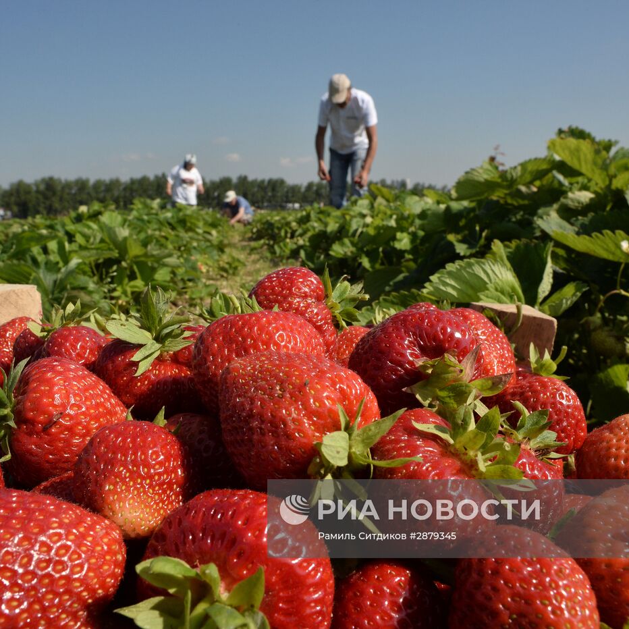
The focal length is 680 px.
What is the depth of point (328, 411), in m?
0.155
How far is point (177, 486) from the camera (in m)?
0.164
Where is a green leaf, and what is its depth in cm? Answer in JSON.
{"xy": [615, 245], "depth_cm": 35.7}
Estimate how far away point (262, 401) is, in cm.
15.8
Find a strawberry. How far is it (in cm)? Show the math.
Location: (292, 416)
Edge pixels: (222, 420), (394, 418)
Size in pixels = √((394 − 222)² + (420 − 418)²) = 172 px
Real size ≈ 4.0 cm
Depth = focal length × real size ÷ size in pixels = 680 × 4.0 ÷ 172 = 15.8 cm
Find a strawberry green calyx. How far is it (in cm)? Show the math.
Location: (353, 448)
Edge pixels: (307, 470), (404, 411)
Size in pixels = √((404 − 307)² + (470 − 411)²) = 114 px
Real size ≈ 2.5 cm
Depth = focal length × real size ÷ size in pixels = 680 × 2.5 ÷ 114 = 14.9 cm
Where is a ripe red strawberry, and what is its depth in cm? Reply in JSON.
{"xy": [23, 563], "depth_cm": 13.7}
